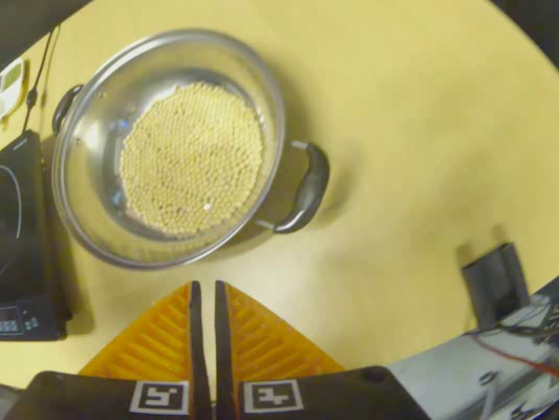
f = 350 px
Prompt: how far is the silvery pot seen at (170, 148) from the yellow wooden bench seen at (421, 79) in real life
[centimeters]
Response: 29.7 cm

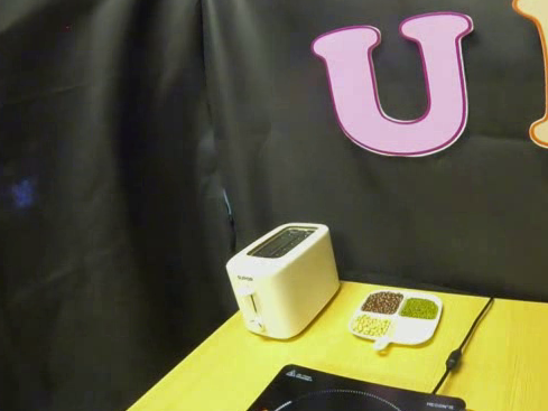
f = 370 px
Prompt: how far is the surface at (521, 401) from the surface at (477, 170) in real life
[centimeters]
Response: 39.4 cm

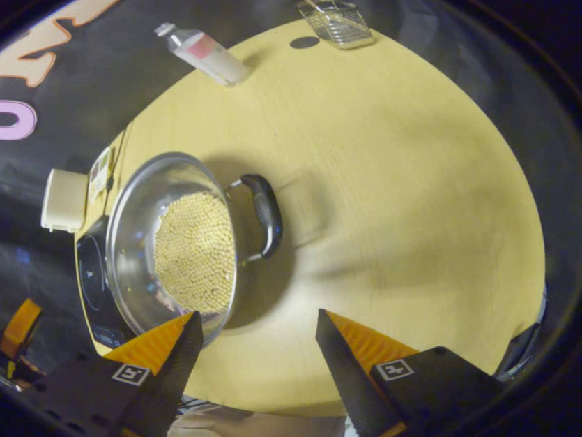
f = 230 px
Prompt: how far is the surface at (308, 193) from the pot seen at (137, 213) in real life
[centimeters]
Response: 26.7 cm

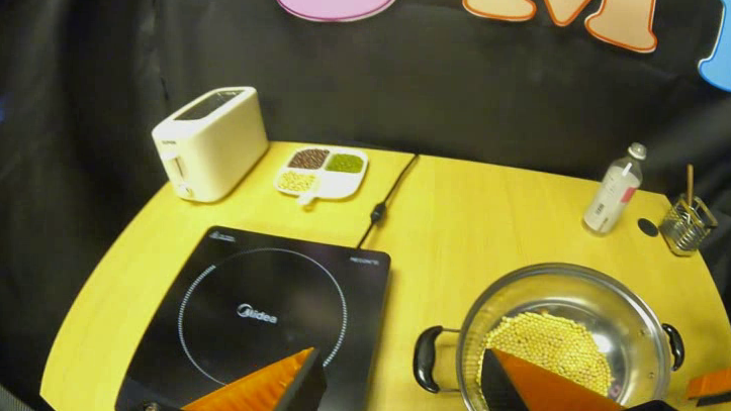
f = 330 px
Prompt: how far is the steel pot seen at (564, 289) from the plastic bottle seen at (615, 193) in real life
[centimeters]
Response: 20.8 cm

